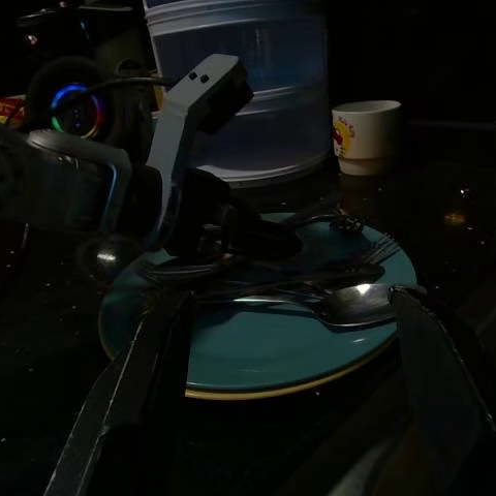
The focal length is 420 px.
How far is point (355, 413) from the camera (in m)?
0.222
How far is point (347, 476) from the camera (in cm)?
20.5
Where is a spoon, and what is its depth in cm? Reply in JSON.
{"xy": [362, 305], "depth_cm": 25.2}
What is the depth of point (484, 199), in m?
0.427
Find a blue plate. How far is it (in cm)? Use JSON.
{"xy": [252, 351], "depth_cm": 25.4}
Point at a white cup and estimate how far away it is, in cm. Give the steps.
Position in the image: (367, 126)
Endpoints: (333, 137), (398, 137)
Size in pixels = 398 - 333 = 65 px
Actual size ≈ 8.0 cm
Depth = focal length × actual size / size in pixels = 420 × 8.0 / 65 = 51.7 cm
